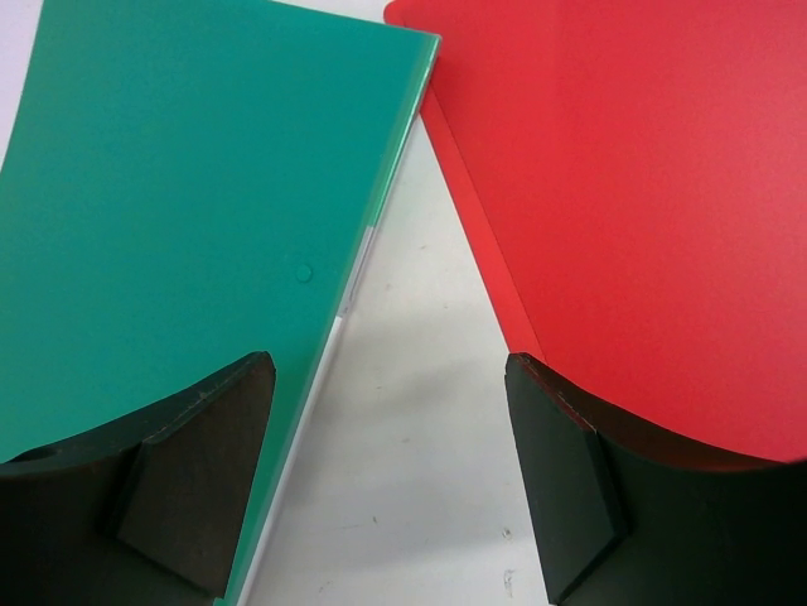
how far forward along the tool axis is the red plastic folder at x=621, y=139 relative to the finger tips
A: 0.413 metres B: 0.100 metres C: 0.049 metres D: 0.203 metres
B
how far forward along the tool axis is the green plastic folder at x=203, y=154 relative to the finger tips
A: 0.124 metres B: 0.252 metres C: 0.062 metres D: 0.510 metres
A
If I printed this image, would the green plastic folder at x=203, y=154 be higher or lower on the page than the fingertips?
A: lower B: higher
B
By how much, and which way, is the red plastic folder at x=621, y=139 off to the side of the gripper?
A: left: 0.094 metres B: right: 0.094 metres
B
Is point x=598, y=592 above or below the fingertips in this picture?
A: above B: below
B
